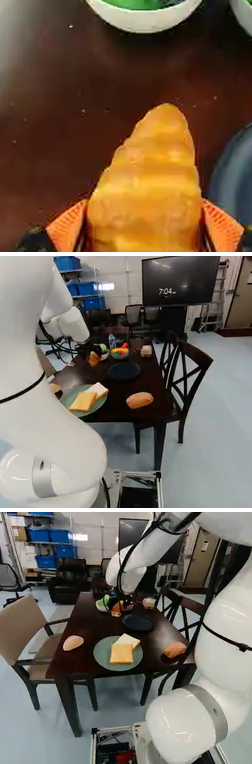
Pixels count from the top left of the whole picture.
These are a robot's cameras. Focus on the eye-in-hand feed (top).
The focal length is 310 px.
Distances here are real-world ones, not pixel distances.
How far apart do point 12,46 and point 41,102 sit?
0.298 feet

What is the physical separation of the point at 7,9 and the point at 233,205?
1.238 feet

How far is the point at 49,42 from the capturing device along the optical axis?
0.416m

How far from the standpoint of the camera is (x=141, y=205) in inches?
6.26

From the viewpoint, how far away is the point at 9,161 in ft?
1.155

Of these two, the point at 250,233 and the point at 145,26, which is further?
the point at 145,26

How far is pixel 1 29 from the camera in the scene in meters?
0.427

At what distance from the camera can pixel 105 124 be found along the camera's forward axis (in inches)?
14.28

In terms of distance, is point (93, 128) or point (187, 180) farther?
point (93, 128)

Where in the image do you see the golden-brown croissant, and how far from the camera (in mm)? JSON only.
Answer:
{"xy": [146, 230], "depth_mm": 155}

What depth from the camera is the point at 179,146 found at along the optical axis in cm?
18.1

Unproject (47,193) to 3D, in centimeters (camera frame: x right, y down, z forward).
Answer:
(-8.4, 7.4, 33.4)

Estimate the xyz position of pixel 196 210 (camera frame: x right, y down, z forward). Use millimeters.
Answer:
(38, 46, 163)

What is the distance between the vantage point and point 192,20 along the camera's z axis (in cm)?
41.7

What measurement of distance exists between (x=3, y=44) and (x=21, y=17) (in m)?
0.046

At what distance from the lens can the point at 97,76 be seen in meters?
0.390

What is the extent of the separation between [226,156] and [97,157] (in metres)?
0.140

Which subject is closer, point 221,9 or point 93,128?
point 93,128
